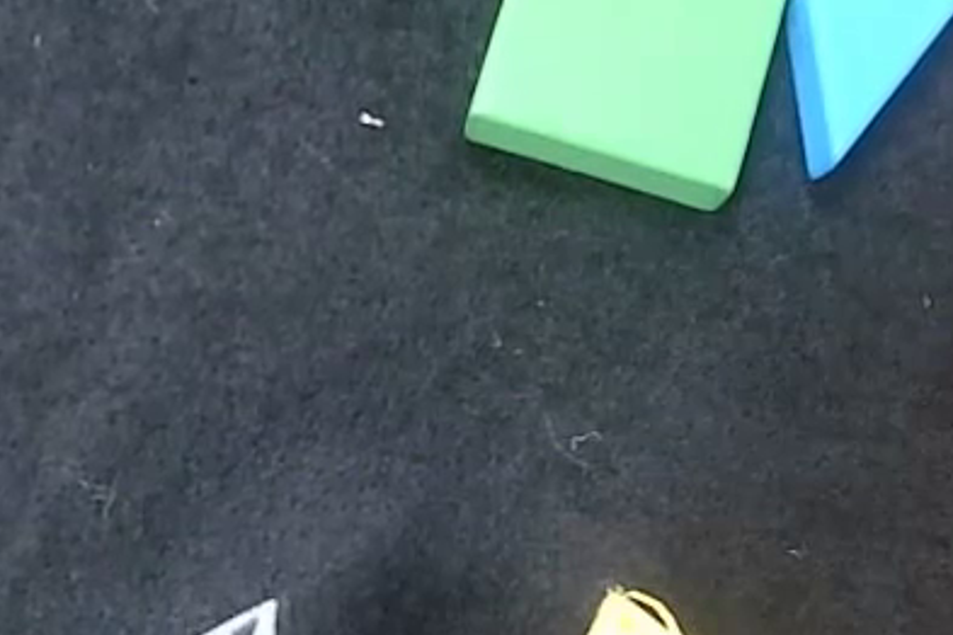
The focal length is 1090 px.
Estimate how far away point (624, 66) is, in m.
0.150
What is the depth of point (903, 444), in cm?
15.2
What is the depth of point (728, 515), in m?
0.150
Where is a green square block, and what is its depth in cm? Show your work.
Location: (629, 52)
Edge pixels: (502, 5), (763, 82)
Span in the image = √((763 − 502)² + (82 − 5)²) = 272 px
Actual span ≈ 3.7 cm
Depth = focal length × actual span / span in the image = 1090 × 3.7 / 272 = 14.8 cm
